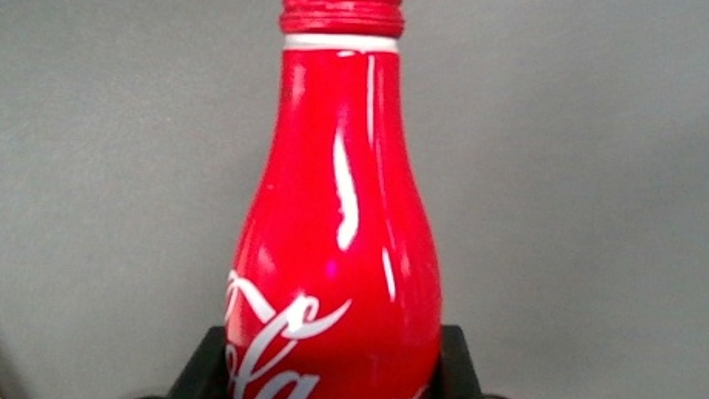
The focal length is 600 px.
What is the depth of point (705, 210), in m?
0.292
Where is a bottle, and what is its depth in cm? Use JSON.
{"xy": [332, 321], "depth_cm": 11.4}
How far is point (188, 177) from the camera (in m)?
0.291
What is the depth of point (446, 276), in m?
0.295
